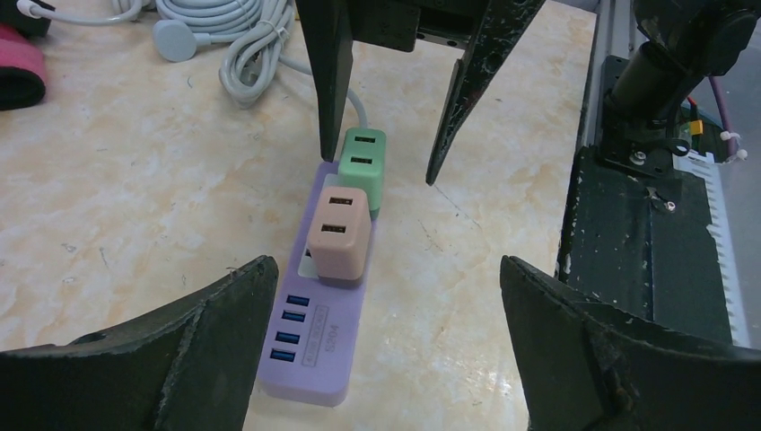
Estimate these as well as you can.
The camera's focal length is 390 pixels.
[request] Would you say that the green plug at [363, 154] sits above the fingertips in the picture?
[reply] yes
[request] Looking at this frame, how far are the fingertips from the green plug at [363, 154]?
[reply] around 0.097 m
